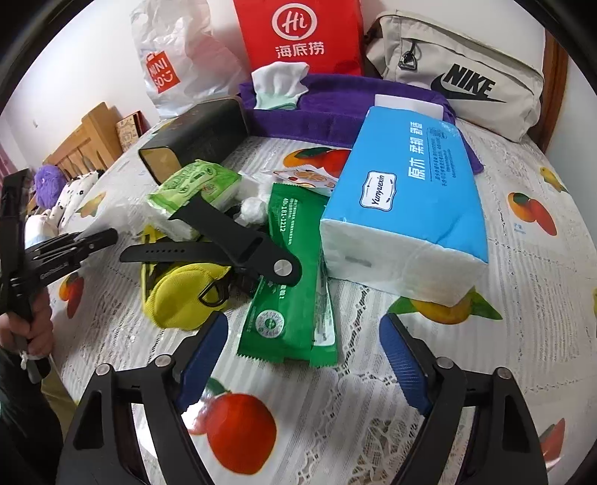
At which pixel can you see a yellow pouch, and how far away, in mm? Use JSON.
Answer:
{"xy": [183, 299], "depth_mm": 123}

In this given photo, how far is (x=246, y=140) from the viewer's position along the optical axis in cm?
26.8

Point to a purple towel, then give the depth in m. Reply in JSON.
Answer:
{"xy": [336, 108], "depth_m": 0.290}

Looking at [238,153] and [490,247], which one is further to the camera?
[238,153]

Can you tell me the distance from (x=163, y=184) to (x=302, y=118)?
0.164m

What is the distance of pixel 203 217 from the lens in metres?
0.138

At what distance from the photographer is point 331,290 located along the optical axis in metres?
0.141

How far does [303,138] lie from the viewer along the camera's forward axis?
24.5 centimetres

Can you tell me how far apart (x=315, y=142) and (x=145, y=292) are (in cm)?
22.7

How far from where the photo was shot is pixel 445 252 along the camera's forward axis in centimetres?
8.8

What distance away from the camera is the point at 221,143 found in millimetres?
229

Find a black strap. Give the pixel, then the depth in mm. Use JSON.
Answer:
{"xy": [231, 243], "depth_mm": 136}

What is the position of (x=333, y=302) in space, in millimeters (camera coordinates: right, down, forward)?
(18, 30, 136)

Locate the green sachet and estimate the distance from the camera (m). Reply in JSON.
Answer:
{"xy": [289, 317], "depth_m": 0.124}

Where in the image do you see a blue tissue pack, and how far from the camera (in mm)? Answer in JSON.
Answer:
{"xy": [407, 198], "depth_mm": 101}

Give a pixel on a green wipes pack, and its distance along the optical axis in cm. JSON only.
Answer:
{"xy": [194, 187], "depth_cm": 15.1}

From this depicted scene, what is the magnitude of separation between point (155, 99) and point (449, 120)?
0.599 m

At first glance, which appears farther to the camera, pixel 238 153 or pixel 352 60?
pixel 352 60

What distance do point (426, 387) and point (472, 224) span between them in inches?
3.10

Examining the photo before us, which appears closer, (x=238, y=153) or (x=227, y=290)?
(x=227, y=290)

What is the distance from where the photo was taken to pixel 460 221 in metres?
0.092

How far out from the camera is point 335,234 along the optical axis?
108 millimetres

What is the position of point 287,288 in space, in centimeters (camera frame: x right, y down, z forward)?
(-0.9, 2.1, 13.1)
